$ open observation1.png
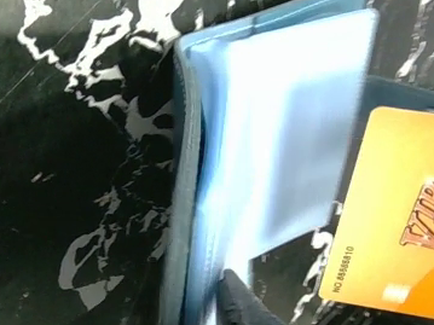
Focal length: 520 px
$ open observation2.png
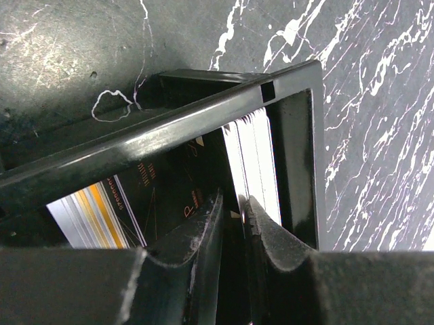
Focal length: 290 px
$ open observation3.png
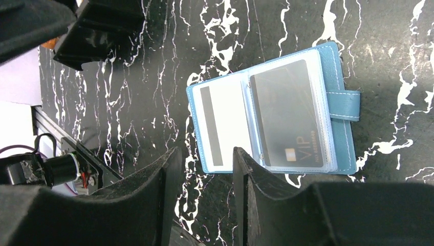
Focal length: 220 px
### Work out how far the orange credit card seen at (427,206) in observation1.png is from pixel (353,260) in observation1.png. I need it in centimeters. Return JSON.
{"value_cm": 3.2}

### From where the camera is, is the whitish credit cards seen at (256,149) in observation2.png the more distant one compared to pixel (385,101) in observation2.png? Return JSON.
{"value": false}

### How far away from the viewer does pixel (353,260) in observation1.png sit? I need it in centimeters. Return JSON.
{"value_cm": 18.7}

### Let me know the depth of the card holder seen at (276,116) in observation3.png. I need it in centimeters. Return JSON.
{"value_cm": 19.3}

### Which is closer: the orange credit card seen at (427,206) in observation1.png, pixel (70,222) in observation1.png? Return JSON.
{"value": "pixel (70,222) in observation1.png"}

